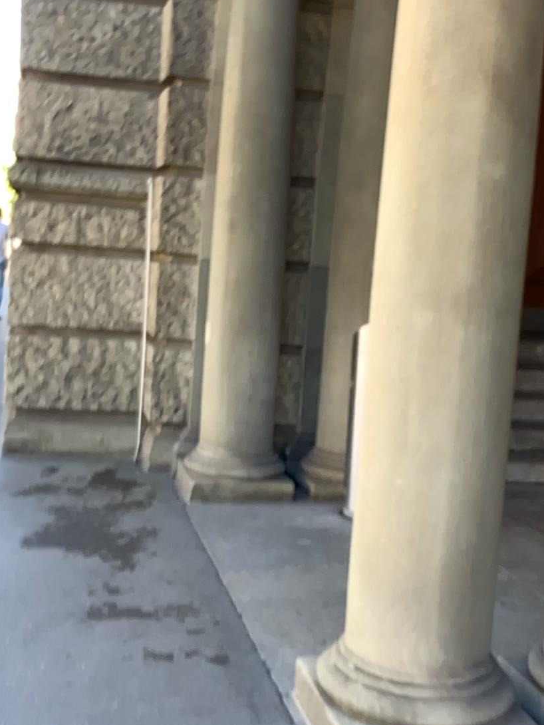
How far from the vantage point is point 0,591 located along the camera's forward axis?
13.6ft

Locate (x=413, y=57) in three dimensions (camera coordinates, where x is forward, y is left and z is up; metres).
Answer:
(2.80, -0.37, 0.80)

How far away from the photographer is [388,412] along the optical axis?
2.92 meters

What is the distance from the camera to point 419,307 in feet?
9.31

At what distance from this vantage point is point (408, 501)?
9.48 ft

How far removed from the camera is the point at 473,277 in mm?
2845

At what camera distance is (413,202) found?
2.83 m

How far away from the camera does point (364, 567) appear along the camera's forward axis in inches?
119

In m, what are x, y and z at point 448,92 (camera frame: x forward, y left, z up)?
(2.79, -0.46, 0.70)

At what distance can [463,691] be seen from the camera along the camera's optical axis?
2.99 metres

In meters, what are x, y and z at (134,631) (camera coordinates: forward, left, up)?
(3.83, 0.49, -0.96)

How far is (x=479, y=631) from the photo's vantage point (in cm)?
306
